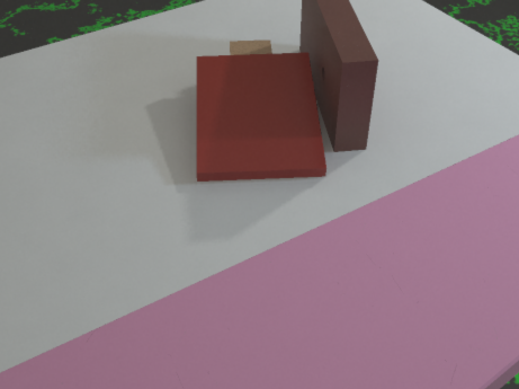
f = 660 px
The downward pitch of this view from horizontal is 42 deg.
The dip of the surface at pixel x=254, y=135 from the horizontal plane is 9 deg.
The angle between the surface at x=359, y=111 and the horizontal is 90 deg.
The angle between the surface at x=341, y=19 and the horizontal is 0 deg.
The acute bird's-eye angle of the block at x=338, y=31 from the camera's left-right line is 83 deg.
